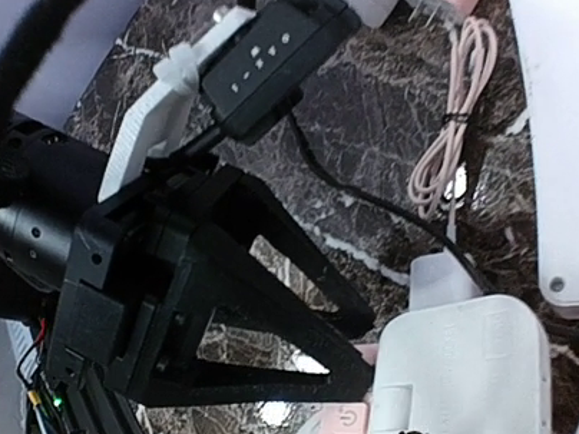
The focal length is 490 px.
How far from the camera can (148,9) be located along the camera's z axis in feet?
1.566

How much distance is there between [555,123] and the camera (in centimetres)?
17.9

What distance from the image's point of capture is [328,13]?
5.19 inches

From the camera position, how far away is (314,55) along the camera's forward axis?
0.435ft

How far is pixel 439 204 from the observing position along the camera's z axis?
0.236 m

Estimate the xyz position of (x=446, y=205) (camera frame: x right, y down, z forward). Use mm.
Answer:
(78, -6, 237)

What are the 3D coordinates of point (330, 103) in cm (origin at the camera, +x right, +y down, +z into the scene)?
(2.6, -7.0, 30.1)

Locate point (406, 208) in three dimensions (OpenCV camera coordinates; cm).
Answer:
(6.1, -0.4, 25.4)

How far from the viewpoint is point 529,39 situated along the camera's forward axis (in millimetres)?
195

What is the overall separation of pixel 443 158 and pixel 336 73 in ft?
0.370

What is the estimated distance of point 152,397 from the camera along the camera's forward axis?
5.89 inches

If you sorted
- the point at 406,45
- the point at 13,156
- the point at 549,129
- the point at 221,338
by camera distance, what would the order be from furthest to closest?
the point at 221,338 → the point at 406,45 → the point at 549,129 → the point at 13,156

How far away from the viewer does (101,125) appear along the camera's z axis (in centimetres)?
46.5

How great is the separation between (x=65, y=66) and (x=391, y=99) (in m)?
0.426

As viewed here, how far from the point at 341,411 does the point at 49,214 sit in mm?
122

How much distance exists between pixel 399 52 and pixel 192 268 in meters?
0.207

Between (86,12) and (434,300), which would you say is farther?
(86,12)

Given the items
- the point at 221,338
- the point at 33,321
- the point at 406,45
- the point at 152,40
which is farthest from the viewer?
the point at 152,40

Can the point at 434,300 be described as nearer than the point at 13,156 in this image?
No

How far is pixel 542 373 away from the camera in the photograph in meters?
0.124

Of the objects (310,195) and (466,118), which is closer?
(466,118)

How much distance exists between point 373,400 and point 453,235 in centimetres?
11.1

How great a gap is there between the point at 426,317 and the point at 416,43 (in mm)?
185
